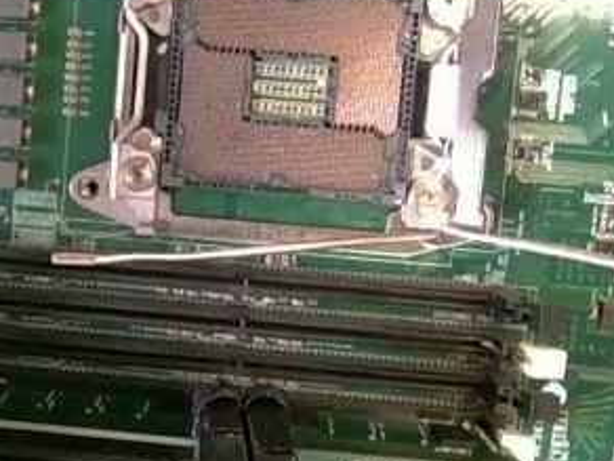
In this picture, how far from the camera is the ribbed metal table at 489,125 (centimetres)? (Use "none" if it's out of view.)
none
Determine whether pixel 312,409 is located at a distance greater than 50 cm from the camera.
No
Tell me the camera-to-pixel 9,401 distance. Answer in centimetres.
18.5 cm
